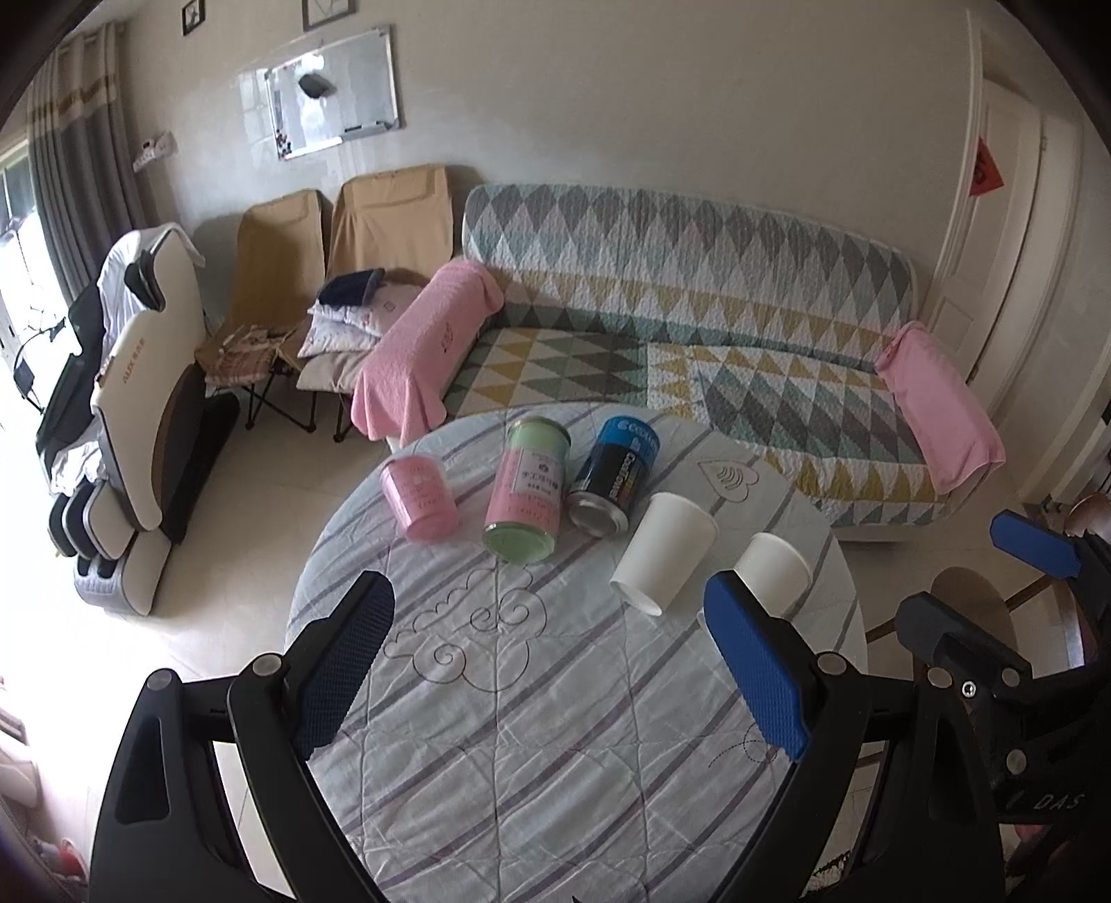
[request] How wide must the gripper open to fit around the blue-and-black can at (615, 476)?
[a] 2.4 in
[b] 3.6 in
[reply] [a]
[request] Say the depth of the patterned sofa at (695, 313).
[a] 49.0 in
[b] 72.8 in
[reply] [a]
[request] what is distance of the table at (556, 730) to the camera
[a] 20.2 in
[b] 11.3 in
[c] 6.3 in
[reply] [b]
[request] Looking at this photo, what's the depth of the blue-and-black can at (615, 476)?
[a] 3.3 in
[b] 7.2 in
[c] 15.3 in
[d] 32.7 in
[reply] [c]
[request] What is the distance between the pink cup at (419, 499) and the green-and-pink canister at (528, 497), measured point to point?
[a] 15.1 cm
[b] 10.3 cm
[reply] [b]
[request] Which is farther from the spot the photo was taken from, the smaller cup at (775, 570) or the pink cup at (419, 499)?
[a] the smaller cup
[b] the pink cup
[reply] [b]
